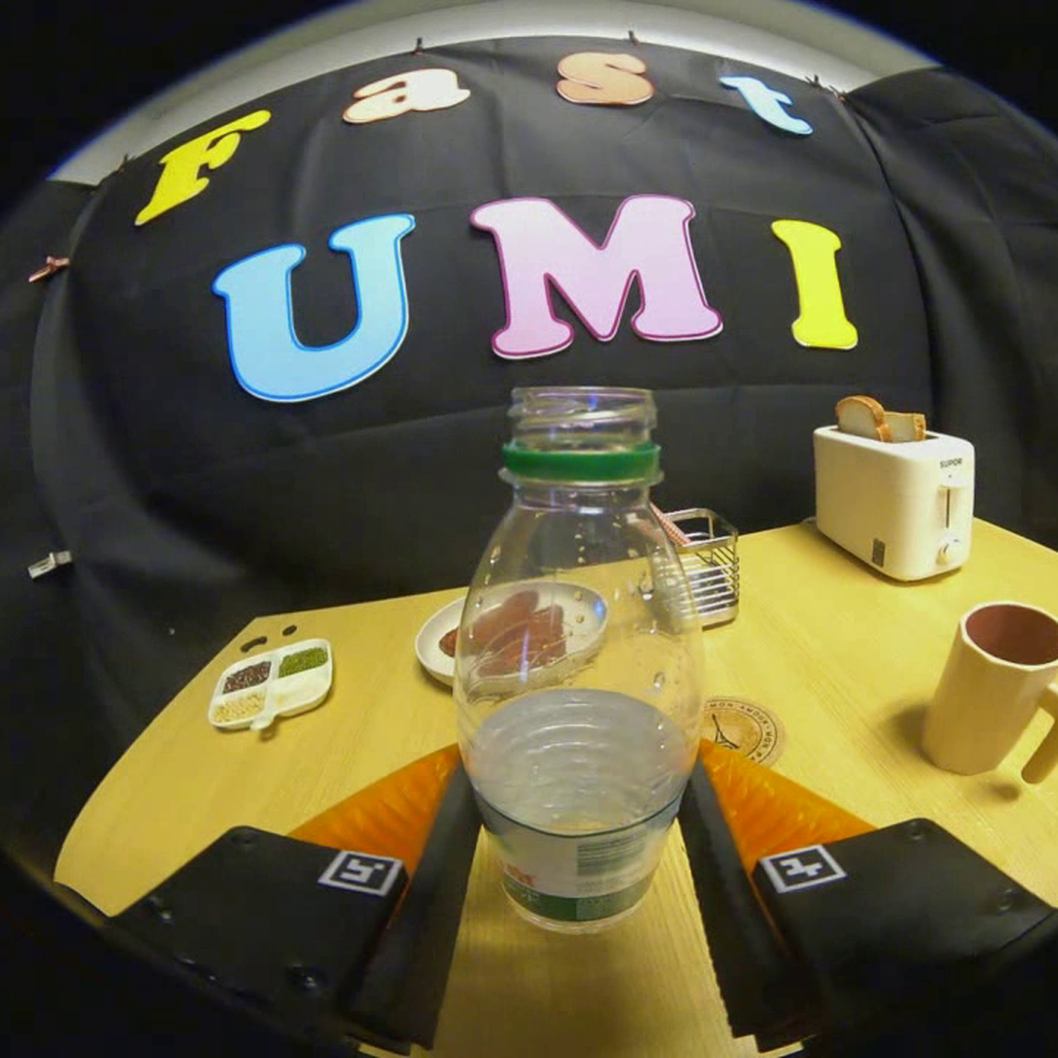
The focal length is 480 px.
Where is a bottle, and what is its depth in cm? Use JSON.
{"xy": [578, 629], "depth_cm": 8.7}
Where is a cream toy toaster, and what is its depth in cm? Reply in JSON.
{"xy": [891, 482], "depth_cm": 41.1}
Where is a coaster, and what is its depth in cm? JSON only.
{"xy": [741, 725], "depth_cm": 28.5}
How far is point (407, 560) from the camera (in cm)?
63.3
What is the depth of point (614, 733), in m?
0.09
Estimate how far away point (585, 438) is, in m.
0.08
